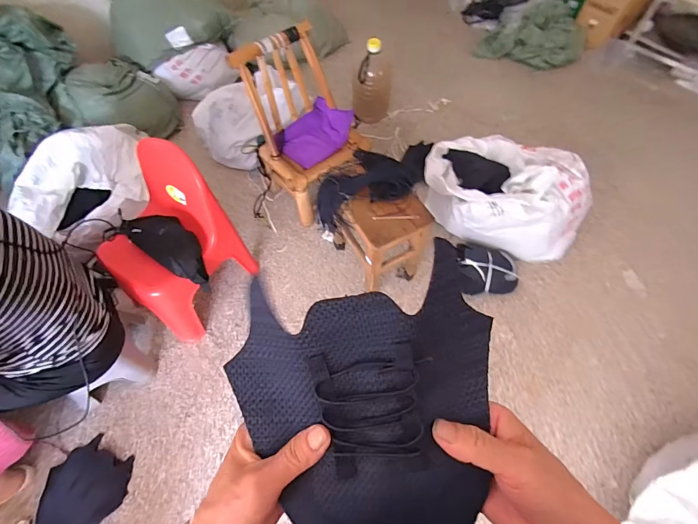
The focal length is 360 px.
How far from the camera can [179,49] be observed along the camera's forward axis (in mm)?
1808

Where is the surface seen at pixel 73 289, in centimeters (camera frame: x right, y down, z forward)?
(-70.3, 7.1, 92.0)

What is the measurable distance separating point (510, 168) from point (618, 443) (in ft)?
3.420

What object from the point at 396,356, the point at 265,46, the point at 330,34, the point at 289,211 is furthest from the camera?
the point at 330,34

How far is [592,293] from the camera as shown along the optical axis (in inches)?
57.12

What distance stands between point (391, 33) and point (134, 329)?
2.219m

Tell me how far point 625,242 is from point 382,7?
2000mm

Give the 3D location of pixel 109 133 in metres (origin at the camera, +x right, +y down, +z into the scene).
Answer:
(-0.920, -0.494, 1.379)

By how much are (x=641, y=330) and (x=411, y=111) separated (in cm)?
148.7

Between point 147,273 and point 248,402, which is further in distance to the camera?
point 147,273

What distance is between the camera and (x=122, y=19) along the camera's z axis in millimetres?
1762

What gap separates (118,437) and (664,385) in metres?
1.887

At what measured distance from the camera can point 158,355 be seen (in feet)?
4.216

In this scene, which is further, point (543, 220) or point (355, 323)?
point (543, 220)

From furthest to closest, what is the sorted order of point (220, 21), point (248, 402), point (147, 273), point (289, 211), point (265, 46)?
point (220, 21), point (289, 211), point (265, 46), point (147, 273), point (248, 402)

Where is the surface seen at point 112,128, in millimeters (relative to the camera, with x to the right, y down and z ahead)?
(-908, -513, 1382)

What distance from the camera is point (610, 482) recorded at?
1.125 m

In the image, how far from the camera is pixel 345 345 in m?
0.259

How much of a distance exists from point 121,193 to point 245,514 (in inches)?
57.12

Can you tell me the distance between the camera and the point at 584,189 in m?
1.381

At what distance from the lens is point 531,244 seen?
4.665 ft

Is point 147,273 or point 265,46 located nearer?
point 147,273

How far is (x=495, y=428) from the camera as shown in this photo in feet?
0.857
